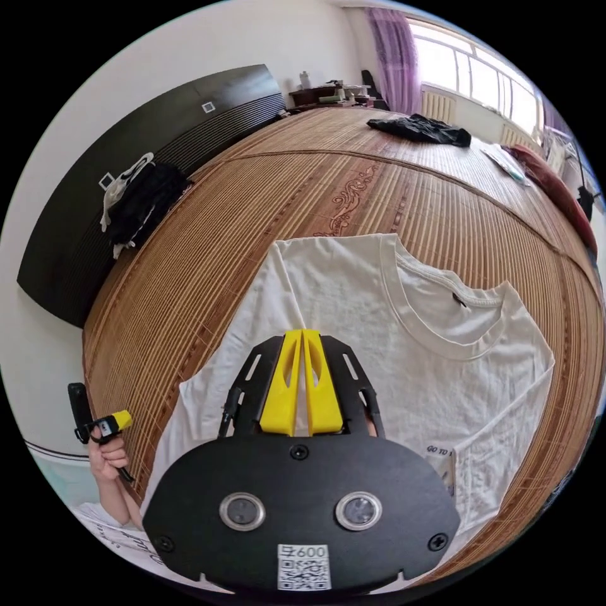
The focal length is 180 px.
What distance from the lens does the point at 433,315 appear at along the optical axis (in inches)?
7.44

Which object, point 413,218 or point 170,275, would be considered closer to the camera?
point 413,218

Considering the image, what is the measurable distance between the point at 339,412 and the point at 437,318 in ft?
0.658

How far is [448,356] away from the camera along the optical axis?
167mm

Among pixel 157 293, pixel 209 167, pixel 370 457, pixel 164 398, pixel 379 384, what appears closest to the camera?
pixel 370 457

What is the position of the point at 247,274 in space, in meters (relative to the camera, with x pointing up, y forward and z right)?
(0.064, 0.293, -0.096)

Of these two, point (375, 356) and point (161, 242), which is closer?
point (375, 356)

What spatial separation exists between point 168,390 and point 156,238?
20.51 inches

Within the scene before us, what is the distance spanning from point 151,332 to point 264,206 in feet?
1.258

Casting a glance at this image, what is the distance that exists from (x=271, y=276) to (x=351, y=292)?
11.7 centimetres

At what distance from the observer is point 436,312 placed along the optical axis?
0.617ft

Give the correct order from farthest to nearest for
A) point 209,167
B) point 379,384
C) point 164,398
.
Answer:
point 209,167 > point 164,398 > point 379,384

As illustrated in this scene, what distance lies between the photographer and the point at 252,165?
464mm

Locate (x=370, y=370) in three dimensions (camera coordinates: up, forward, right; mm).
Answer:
(-68, 194, 78)

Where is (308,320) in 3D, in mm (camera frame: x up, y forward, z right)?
(-11, 230, 6)

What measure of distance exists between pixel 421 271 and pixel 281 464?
0.839ft

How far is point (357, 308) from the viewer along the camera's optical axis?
221 millimetres

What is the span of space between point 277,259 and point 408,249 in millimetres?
204

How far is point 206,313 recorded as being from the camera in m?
0.288

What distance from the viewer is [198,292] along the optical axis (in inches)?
12.38

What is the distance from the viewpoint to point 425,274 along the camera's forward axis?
0.203 metres

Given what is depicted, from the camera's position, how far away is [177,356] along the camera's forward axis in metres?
0.273

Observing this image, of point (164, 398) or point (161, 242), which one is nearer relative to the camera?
point (164, 398)
